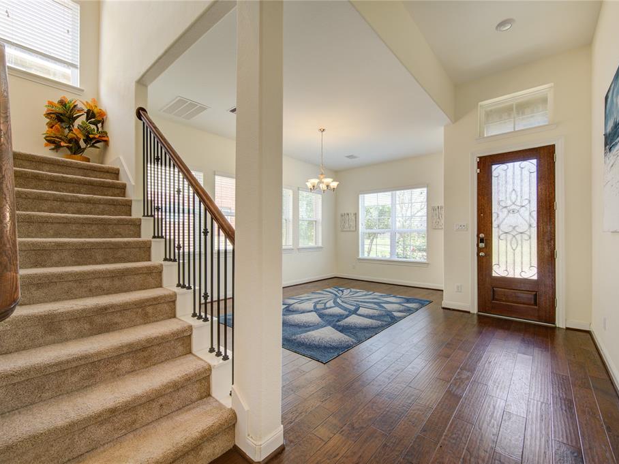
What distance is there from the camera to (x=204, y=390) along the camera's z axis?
1.69 m

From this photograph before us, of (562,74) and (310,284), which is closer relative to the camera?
(562,74)

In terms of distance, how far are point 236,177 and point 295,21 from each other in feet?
5.69

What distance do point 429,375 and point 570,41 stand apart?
4135mm

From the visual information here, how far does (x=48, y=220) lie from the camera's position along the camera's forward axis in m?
2.16

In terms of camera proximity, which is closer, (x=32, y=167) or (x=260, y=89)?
(x=260, y=89)

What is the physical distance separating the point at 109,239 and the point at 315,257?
493 centimetres

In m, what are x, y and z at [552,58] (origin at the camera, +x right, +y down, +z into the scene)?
(3.10, -2.21, 3.49)

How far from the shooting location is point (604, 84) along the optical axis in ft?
8.62

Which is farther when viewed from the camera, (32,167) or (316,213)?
(316,213)

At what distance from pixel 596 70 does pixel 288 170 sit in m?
4.87

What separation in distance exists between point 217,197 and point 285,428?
4.02 metres

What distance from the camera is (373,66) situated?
2951mm

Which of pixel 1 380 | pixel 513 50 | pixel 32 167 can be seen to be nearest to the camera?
pixel 1 380

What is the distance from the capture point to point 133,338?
166 centimetres

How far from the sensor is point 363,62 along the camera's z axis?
2.89 metres

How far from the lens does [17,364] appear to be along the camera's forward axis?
51.9 inches

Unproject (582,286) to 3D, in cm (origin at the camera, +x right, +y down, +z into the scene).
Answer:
(329, 66, 328)

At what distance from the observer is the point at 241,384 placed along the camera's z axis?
1.56m

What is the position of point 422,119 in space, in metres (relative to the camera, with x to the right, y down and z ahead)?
(1.71, -1.70, 4.20)

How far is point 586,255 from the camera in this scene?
326cm

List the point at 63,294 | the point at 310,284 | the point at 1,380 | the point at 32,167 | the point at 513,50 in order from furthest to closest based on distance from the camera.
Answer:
the point at 310,284, the point at 513,50, the point at 32,167, the point at 63,294, the point at 1,380

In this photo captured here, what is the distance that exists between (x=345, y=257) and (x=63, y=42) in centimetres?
637
